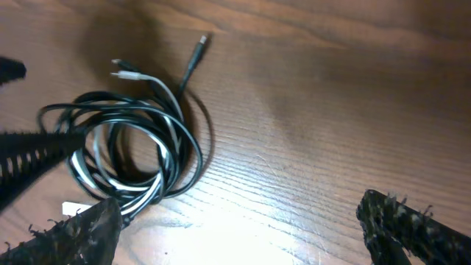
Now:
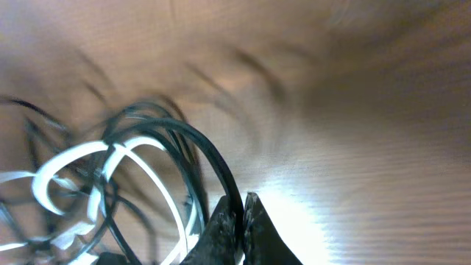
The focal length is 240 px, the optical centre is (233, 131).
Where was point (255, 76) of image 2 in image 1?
[410, 29]
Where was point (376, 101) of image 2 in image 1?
out of view
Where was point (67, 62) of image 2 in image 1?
out of view
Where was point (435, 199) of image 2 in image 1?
out of view
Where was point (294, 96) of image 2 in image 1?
[448, 64]
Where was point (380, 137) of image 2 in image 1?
out of view
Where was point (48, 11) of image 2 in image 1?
out of view
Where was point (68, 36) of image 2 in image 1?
out of view
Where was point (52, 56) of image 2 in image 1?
out of view
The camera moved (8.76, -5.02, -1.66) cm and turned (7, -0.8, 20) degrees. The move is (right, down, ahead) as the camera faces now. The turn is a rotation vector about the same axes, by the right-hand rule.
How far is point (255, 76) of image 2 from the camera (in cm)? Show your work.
In image 1: (410, 29)
Lens distortion: small
With the camera's turn undone = (410, 29) rotated by (-7, 0.8, -20) degrees = (366, 9)
Disparity in x = 366 - 255 = 111 px
Pixels from centre = 366 - 233 = 133 px
Depth = (focal length * move right - pixels from centre * move ahead) / disparity = (240 * 8.76 - 133 * (-1.66)) / 111 = (2102.4 - (-220.78)) / 111 = 2323.18 / 111 = 20.9 cm
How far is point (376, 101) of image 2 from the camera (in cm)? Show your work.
In image 1: out of view, so can't triangulate
Depth: about 17.9 cm
